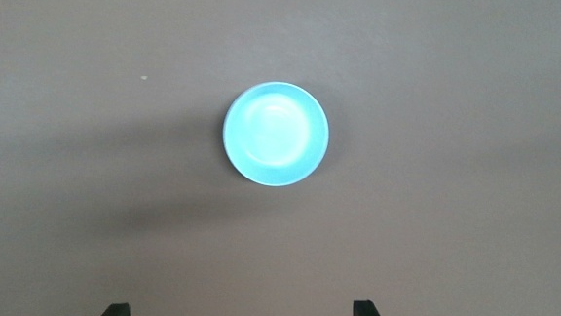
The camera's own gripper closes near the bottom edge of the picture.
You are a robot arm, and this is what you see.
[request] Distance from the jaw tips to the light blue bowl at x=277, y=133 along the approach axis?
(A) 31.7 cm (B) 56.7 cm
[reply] (A)
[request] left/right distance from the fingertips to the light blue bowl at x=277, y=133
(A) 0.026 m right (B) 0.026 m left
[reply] (A)
